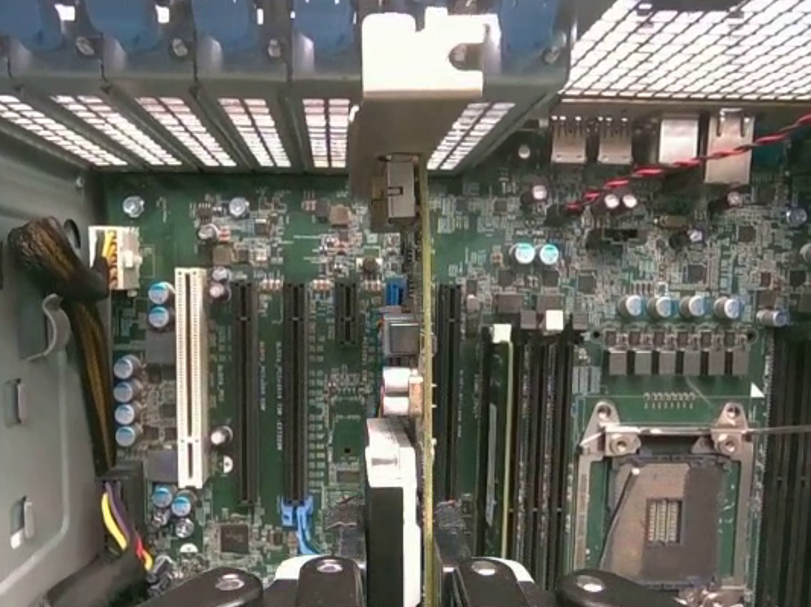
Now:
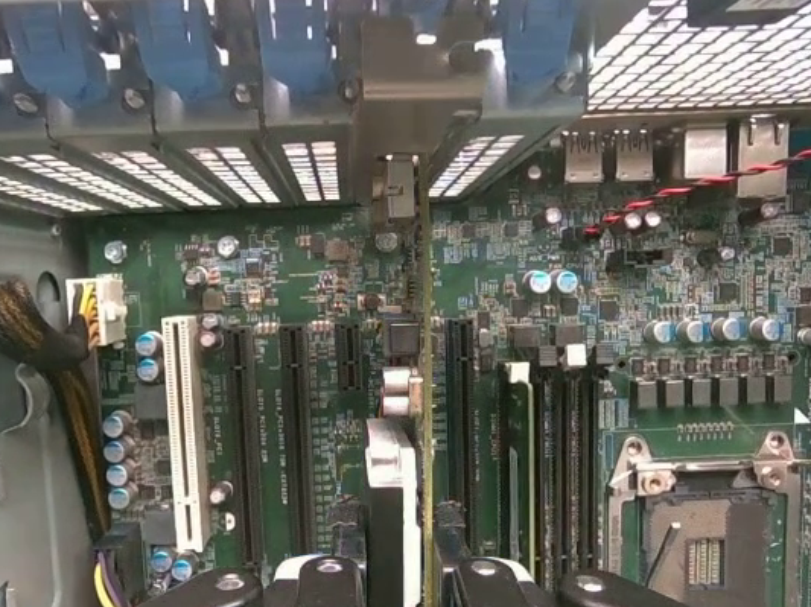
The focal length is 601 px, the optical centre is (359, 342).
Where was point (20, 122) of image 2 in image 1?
[79, 63]
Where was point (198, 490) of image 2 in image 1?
[200, 431]
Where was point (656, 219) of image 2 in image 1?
[633, 201]
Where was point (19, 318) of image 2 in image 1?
[53, 250]
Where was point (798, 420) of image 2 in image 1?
[753, 394]
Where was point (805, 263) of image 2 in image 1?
[766, 250]
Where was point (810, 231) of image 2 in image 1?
[772, 221]
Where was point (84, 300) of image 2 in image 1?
[106, 245]
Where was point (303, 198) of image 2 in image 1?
[312, 163]
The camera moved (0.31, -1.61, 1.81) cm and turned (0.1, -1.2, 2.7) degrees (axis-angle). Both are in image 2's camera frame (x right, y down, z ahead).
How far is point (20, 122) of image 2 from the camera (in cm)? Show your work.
Same point in image 1: (79, 63)
Lens distortion: small
Without the rotation = (79, 63) rotated by (-0.1, 1.2, -2.7) degrees = (82, 80)
Parallax in x = 82 - 20 = 62 px
Pixels from centre = 82 - 359 = -277 px
Depth = (focal length × move right - pixels from centre × move ahead) / parallax = (601 × 0.31 - (-277) × 1.81) / 62 = (186.31 - (-501.37)) / 62 = 687.68 / 62 = 11.1 cm
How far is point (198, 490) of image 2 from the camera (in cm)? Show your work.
Same point in image 1: (200, 431)
Lens distortion: small
Without the rotation = (200, 431) rotated by (-0.1, 1.2, -2.7) degrees = (218, 439)
Parallax in y = 439 - 490 = -51 px
Pixels from centre = 439 - 342 = 97 px
Depth = (focal length × move down - pixels from centre × move ahead) / parallax = (601 × (-1.61) - 97 × 1.81) / (-51) = (-967.61 - 175.57) / (-51) = -1143.18 / (-51) = 22.4 cm
